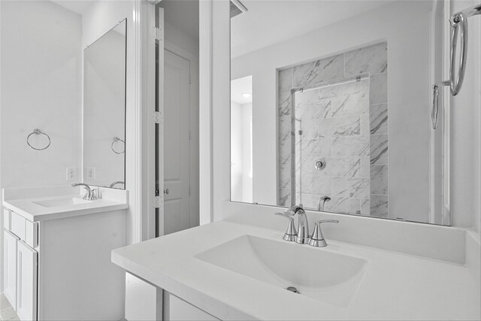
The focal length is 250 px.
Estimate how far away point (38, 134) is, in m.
2.207
